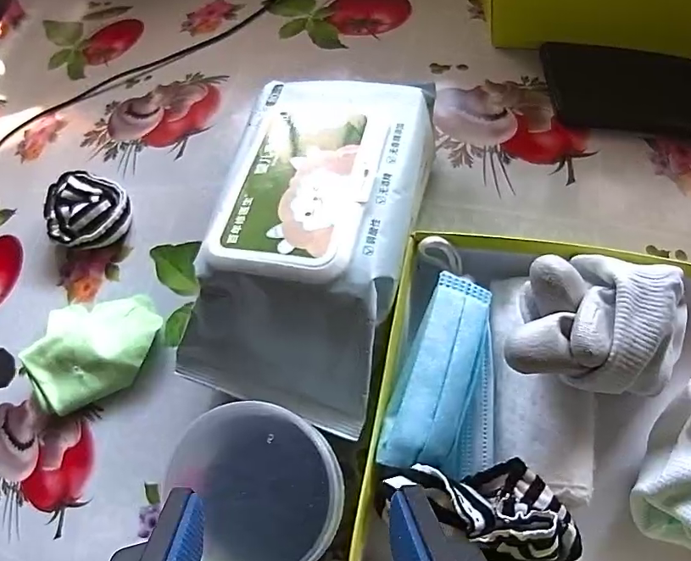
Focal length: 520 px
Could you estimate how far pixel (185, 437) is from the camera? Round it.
19 cm
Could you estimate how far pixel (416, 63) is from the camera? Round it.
34 cm
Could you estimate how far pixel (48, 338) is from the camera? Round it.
27 cm
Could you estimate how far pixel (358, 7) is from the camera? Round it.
38 cm
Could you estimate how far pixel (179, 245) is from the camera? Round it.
31 cm
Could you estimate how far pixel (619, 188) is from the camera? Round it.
27 cm
